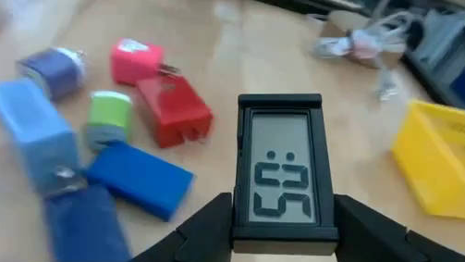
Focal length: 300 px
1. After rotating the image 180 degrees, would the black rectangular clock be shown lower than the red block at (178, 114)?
no
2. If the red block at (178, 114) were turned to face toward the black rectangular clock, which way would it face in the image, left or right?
right
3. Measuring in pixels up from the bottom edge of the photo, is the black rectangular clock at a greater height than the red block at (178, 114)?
no
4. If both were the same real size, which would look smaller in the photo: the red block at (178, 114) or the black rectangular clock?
the red block
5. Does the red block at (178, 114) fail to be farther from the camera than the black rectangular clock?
no
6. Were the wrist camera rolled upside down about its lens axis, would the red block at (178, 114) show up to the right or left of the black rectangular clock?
right
